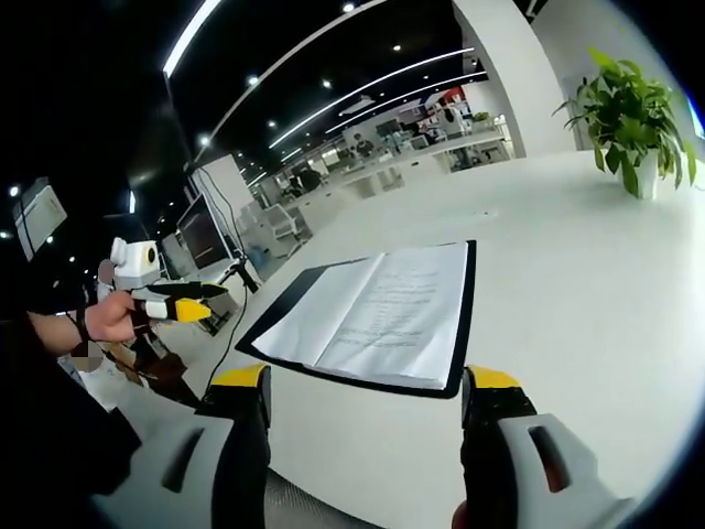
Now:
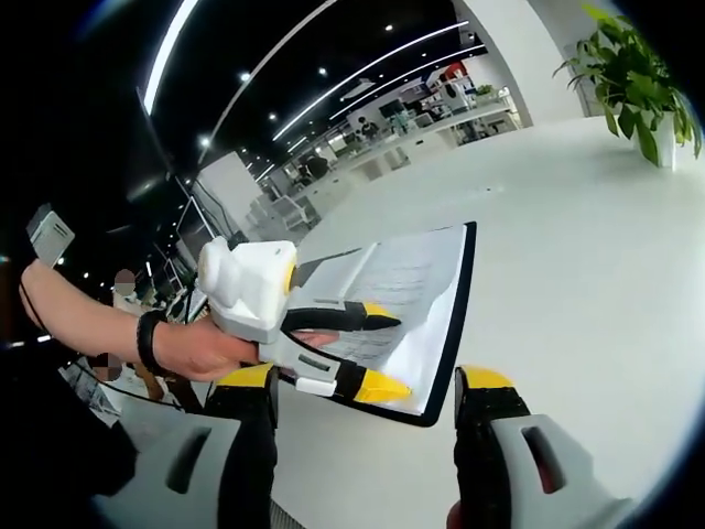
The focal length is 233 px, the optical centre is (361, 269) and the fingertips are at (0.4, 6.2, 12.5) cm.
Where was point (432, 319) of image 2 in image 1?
[442, 319]
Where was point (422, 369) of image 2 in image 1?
[433, 364]
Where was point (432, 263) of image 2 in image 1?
[439, 272]
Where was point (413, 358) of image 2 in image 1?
[425, 354]
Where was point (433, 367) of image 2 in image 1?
[444, 362]
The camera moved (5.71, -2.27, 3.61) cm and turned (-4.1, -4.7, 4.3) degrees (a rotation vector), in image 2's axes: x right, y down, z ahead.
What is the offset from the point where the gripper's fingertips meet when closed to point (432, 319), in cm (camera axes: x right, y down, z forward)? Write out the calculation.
In image 1: (442, 319)
Lens distortion: too large to triangulate
Depth by eye ≈ 24.1 cm
Right of the camera ≈ 7.7 cm
Down from the camera ≈ 5.3 cm
Offset = (right, down, depth) − fingertips = (7.7, 5.3, 24.1) − (0.4, 6.2, 12.5) = (7.3, -0.9, 11.6) cm
If I closed now, would that point be between the fingertips? no
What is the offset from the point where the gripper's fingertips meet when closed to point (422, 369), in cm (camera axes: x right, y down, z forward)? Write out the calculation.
In image 1: (433, 364)
Lens distortion: too large to triangulate
Depth by eye ≈ 19.8 cm
Right of the camera ≈ 5.7 cm
Down from the camera ≈ 9.3 cm
Offset = (right, down, depth) − fingertips = (5.7, 9.3, 19.8) − (0.4, 6.2, 12.5) = (5.3, 3.1, 7.3) cm
If I closed now, would that point be between the fingertips? no
